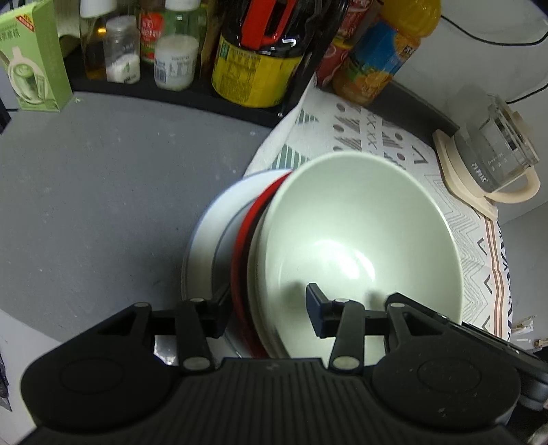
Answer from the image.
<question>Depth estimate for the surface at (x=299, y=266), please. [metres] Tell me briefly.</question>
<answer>It's 0.170 m away.</answer>
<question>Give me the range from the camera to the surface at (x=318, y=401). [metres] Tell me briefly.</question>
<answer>0.047 m or so.</answer>
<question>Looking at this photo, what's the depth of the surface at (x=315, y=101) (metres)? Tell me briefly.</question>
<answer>Close to 0.345 m.</answer>
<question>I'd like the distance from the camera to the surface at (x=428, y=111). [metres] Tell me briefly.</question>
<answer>Somewhere near 0.424 m.</answer>
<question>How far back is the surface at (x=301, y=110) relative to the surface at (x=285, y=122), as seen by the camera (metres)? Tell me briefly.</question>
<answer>Around 0.067 m deeper.</answer>
